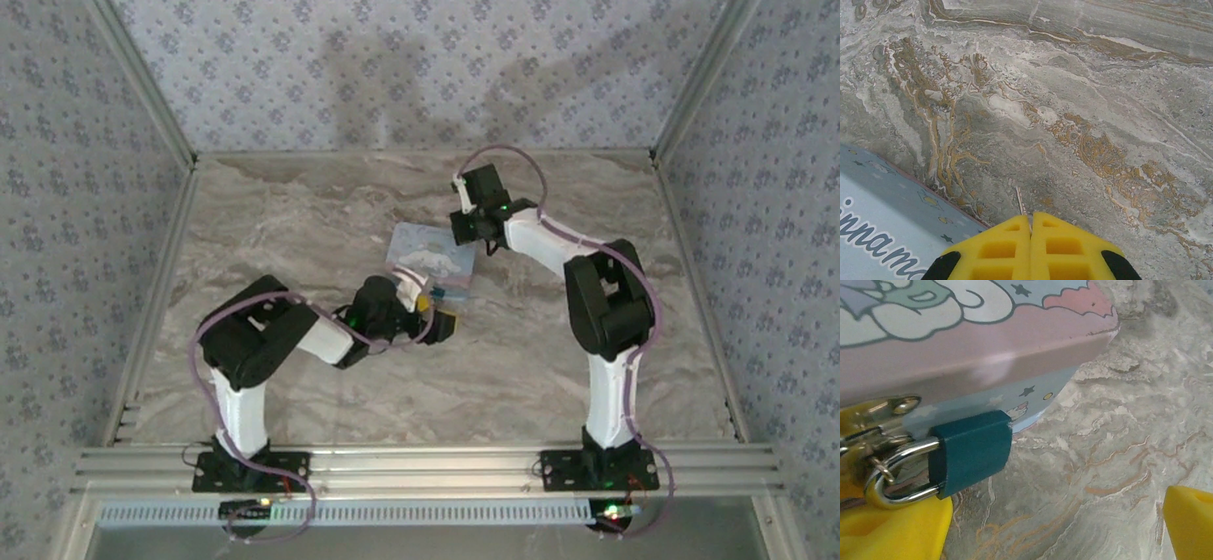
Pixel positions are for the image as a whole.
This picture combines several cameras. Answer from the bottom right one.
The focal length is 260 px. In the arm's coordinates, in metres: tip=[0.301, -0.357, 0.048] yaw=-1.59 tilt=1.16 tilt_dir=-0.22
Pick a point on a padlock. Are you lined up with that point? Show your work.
Padlock: pixel (971, 451)
Spot straight below the gripper: (1027, 520)
Error right in the picture ≈ -0.035 m
Error up in the picture ≈ 0.005 m
Picture right, in the arm's axes = (cos(yaw), sin(yaw)) = (cos(-1.59), sin(-1.59)) = (-0.019, -1.000)
Picture up, in the arm's axes = (-sin(yaw), cos(yaw)) = (1.000, -0.019)
Move = error right × picture right + error up × picture up = -0.035 × (-0.019, -1.000) + 0.005 × (1.000, -0.019) = (0.006, 0.035) m
Goal = tip + move = (0.301, -0.357) + (0.006, 0.035) = (0.307, -0.322) m
Length of the move = √(0.006² + 0.035²) = 0.036 m
Lined up (within 0.02 m)? 0.036 ≥ 0.02, so no
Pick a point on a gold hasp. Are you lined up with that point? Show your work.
Gold hasp: pixel (879, 411)
Spot straight below the gripper: (1027, 520)
Error right in the picture ≈ -0.055 m
Error up in the picture ≈ -0.001 m
Picture right, in the arm's axes = (cos(yaw), sin(yaw)) = (cos(-1.59), sin(-1.59)) = (-0.019, -1.000)
Picture up, in the arm's axes = (-sin(yaw), cos(yaw)) = (1.000, -0.019)
Move = error right × picture right + error up × picture up = -0.055 × (-0.019, -1.000) + (-0.001) × (1.000, -0.019) = (0.000, 0.055) m
Goal = tip + move = (0.301, -0.357) + (0.000, 0.055) = (0.301, -0.302) m
Length of the move = √(0.000² + 0.055²) = 0.055 m
Lined up (within 0.02 m)? 0.055 ≥ 0.02, so no
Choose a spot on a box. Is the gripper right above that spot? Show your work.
Box: pixel (971, 332)
Spot straight below the gripper: (1027, 520)
Error right in the picture ≈ -0.043 m
Error up in the picture ≈ 0.018 m
Picture right, in the arm's axes = (cos(yaw), sin(yaw)) = (cos(-1.59), sin(-1.59)) = (-0.019, -1.000)
Picture up, in the arm's axes = (-sin(yaw), cos(yaw)) = (1.000, -0.019)
Move = error right × picture right + error up × picture up = -0.043 × (-0.019, -1.000) + 0.018 × (1.000, -0.019) = (0.019, 0.043) m
Goal = tip + move = (0.301, -0.357) + (0.019, 0.043) = (0.320, -0.314) m
Length of the move = √(0.019² + 0.043²) = 0.047 m
Lined up (within 0.02 m)? 0.047 ≥ 0.02, so no
